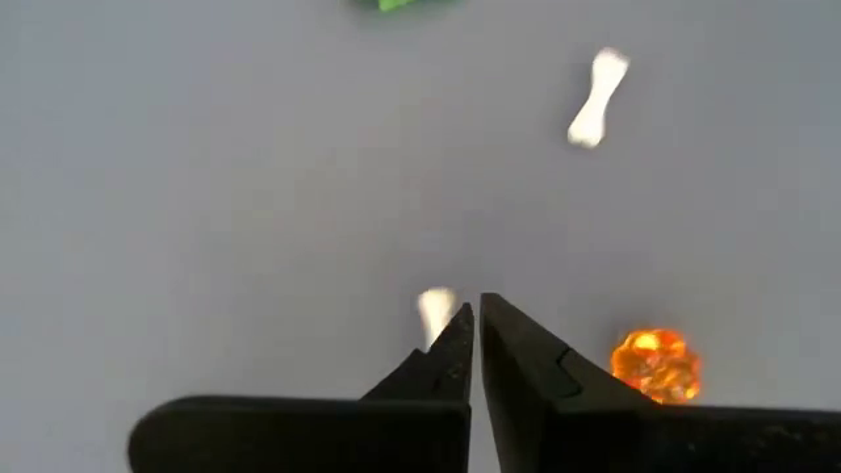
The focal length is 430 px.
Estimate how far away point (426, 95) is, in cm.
11.9
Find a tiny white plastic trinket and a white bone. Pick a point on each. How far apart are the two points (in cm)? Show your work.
Tiny white plastic trinket: at (434, 312), depth ≈ 12.0 cm
White bone: at (597, 97), depth ≈ 11.6 cm
Offset in the image plane ≈ 7.4 cm
Depth offset = 12.0 - 11.6 = 0.4 cm
Straight-line distance = √(offset in the image plane² + depth offset²) = √(7.4² + 0.4²) = 7.4 cm
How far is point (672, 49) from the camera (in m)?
0.12
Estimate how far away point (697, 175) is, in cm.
11.9
